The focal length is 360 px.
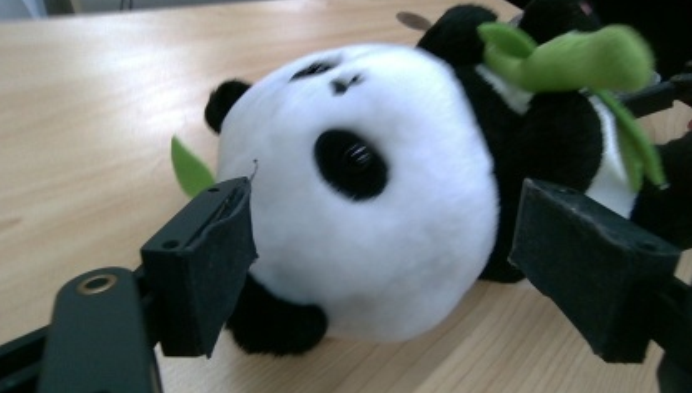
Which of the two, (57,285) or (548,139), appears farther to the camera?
(57,285)

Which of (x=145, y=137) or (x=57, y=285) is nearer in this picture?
(x=57, y=285)

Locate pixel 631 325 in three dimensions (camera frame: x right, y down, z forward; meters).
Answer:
(0.053, 0.024, 0.067)

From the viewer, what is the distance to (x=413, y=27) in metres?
0.44

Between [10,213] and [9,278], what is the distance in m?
0.04

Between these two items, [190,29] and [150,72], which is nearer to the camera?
[150,72]

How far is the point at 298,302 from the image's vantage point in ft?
0.45

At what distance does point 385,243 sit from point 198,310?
0.07m

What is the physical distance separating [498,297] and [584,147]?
113 mm

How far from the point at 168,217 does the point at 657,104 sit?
39.3cm

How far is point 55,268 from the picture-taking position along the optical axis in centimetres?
16.7

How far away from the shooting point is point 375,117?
0.407 feet

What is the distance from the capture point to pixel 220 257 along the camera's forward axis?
0.07 metres

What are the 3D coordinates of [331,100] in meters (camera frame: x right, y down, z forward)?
(-0.005, -0.033, 0.125)

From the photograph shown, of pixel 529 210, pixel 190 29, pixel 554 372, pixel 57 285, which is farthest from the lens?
pixel 190 29

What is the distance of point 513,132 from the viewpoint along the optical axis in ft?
0.47

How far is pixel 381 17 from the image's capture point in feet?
1.42

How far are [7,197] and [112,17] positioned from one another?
20.0 cm

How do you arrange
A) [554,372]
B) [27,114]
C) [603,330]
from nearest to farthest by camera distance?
[603,330]
[554,372]
[27,114]

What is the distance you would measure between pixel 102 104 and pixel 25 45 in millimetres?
85

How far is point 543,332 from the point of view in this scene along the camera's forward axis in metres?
0.20

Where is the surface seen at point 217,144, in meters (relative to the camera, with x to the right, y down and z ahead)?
(-0.086, -0.035, 0.240)

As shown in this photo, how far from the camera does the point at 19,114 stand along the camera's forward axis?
0.22 meters
